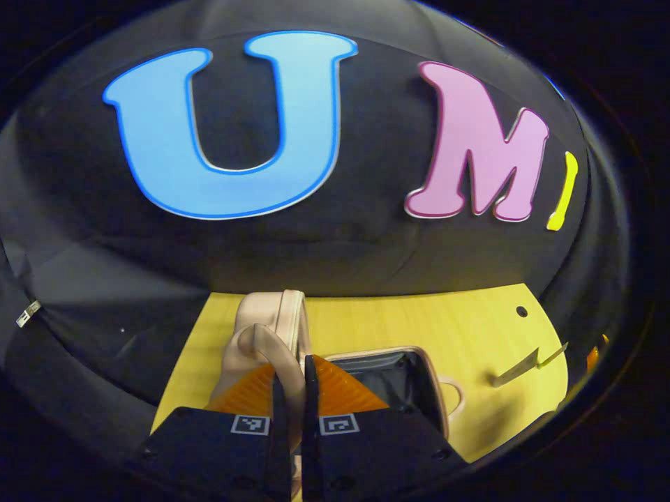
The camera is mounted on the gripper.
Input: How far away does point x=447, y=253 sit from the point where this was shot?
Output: That's 42.7 cm.
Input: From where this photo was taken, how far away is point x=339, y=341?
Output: About 42.7 cm.
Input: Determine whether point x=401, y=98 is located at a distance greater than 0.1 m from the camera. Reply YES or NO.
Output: YES.
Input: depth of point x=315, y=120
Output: Close to 22.4 cm.
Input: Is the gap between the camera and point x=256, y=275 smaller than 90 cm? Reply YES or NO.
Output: YES.
